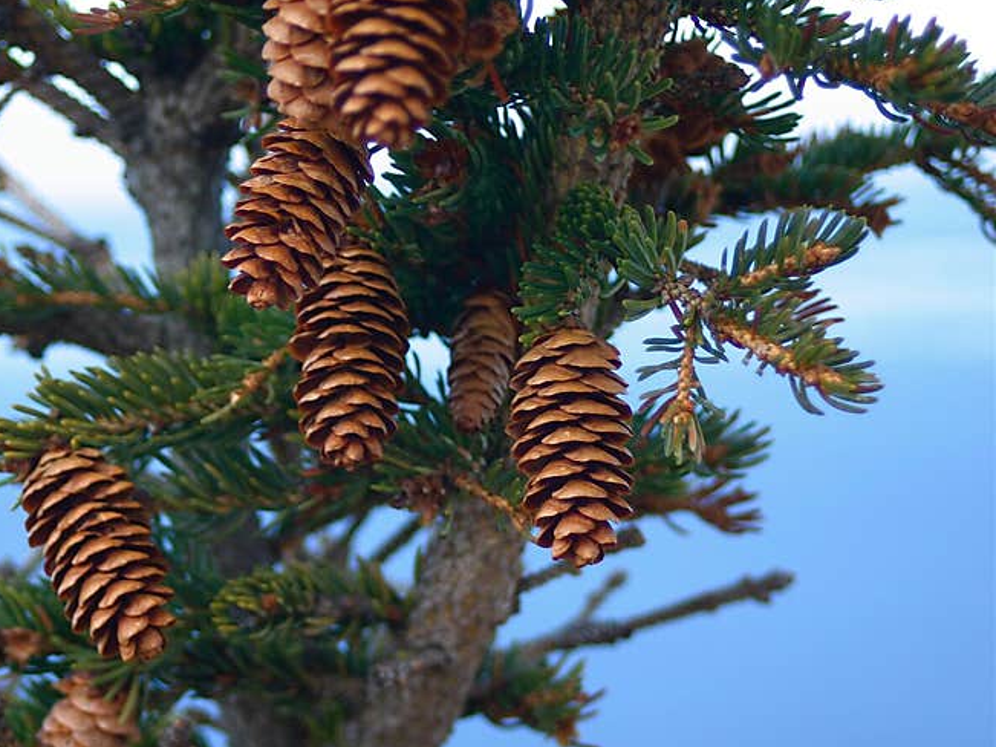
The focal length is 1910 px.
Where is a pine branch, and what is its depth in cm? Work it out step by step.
Pixel: (650, 617)
Edges: (507, 654), (791, 577)
Apparent size = √((791 − 507)² + (654 − 577)²) = 294 px
Real size ≈ 8.2 cm
Distance = focal length × real size ÷ apparent size = 1910 × 8.2 ÷ 294 = 53.3 cm
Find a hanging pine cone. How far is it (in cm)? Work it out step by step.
Pixel: (571, 443)
Edges: (565, 329), (580, 565)
Apparent size = √((580 − 565)² + (565 − 329)²) = 236 px
Real size ≈ 4.4 cm
Distance = focal length × real size ÷ apparent size = 1910 × 4.4 ÷ 236 = 35.6 cm
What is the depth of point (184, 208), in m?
0.537
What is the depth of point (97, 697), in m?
0.441
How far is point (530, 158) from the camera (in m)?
0.381
